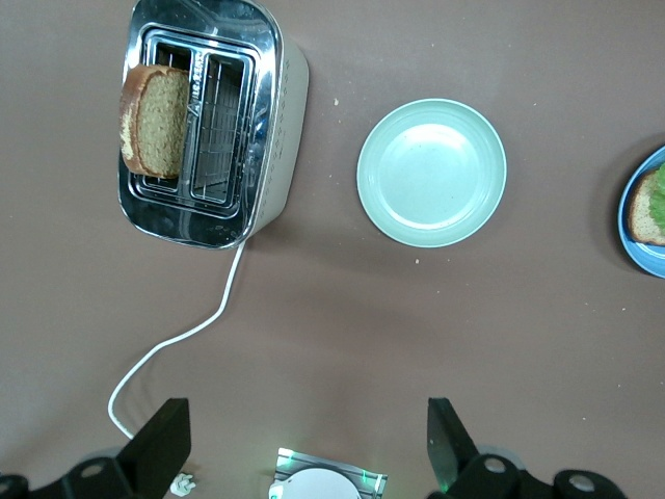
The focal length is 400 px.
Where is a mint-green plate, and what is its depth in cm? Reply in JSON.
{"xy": [432, 158], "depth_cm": 55.2}
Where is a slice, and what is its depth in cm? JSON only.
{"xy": [156, 90], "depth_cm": 36.6}
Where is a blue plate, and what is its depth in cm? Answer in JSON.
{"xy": [649, 257], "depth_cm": 55.7}
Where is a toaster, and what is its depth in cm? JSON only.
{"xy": [247, 72], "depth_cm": 37.5}
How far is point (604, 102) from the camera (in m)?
0.521
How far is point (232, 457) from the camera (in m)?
0.729
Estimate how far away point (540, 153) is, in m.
0.544
